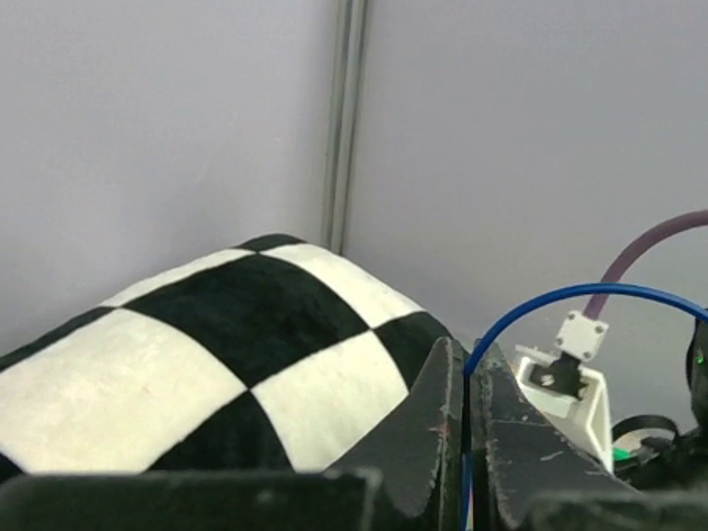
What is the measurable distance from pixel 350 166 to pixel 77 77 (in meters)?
0.423

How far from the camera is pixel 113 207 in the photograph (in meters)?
0.739

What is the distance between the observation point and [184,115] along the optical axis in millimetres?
762

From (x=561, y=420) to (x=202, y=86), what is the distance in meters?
0.584

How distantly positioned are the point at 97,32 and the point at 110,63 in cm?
3.2

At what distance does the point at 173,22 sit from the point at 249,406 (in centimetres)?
39.2

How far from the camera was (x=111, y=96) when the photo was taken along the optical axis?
2.242 ft

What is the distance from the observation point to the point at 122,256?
0.776 m

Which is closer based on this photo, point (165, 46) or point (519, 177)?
point (165, 46)

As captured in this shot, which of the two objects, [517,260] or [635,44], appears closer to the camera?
[635,44]

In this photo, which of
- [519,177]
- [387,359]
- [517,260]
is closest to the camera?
[387,359]

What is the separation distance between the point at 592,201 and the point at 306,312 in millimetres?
381

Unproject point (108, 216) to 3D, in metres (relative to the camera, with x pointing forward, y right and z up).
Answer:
(0.740, -0.244, 0.049)

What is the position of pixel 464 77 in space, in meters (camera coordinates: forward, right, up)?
(0.827, 0.138, 0.232)

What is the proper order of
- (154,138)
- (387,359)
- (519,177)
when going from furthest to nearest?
(519,177), (154,138), (387,359)

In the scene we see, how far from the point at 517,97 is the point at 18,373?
1.896 feet

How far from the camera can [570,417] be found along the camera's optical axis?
0.308 meters

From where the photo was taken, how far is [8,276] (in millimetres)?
679

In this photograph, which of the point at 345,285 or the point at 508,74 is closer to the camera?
the point at 345,285

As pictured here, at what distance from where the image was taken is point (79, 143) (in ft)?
2.227

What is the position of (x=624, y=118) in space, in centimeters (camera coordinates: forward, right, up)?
(72.0, 30.2, 16.5)

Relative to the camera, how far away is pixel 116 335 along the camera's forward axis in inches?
23.14

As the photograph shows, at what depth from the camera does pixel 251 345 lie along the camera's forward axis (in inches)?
23.14
